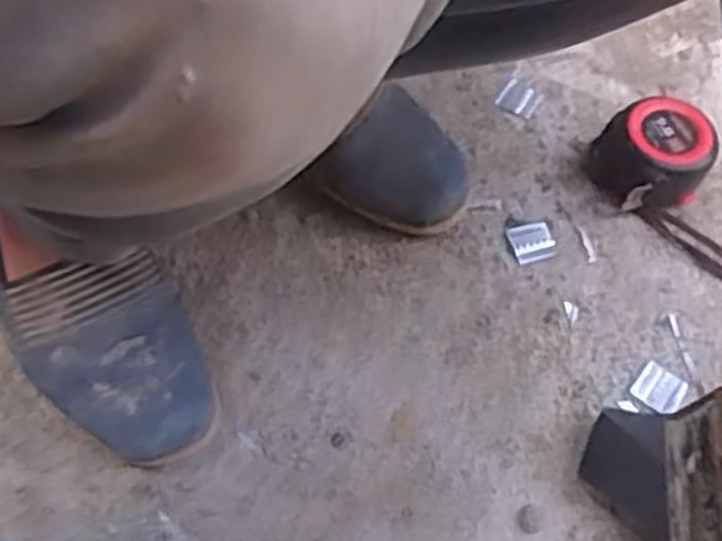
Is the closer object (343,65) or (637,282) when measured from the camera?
(343,65)

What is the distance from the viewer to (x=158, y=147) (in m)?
0.22

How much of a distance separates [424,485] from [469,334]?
0.356 feet

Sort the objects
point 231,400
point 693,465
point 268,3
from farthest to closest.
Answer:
point 231,400 > point 693,465 > point 268,3

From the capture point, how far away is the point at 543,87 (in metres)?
0.71

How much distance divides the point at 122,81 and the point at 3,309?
368 mm

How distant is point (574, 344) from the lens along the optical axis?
594 millimetres

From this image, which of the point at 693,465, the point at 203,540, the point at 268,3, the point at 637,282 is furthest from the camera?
the point at 637,282

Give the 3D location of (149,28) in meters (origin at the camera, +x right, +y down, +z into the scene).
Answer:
(-0.043, -0.050, 0.190)

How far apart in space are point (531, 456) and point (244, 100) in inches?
15.47

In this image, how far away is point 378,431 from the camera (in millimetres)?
545

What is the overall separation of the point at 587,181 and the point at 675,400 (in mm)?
171

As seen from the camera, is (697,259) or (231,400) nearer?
(231,400)

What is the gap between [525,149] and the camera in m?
0.68

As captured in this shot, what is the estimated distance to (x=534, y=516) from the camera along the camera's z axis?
0.53 metres

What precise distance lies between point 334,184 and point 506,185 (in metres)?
0.13

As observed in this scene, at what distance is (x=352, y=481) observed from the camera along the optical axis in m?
0.53

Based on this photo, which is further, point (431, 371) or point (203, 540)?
point (431, 371)

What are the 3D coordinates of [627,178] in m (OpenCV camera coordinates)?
(0.179, -0.062, 0.637)

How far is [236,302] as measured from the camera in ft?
1.93

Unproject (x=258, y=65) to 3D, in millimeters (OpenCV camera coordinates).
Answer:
(-22, -44, 198)

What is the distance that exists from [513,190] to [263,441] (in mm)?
257

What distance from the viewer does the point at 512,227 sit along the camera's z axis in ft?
2.09
